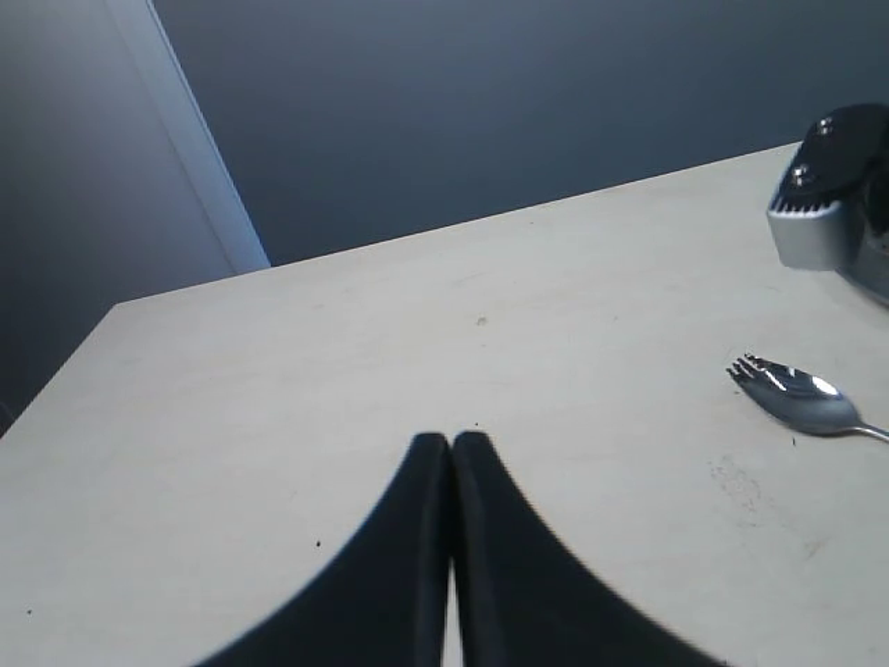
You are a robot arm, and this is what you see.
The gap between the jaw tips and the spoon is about 12 inches.
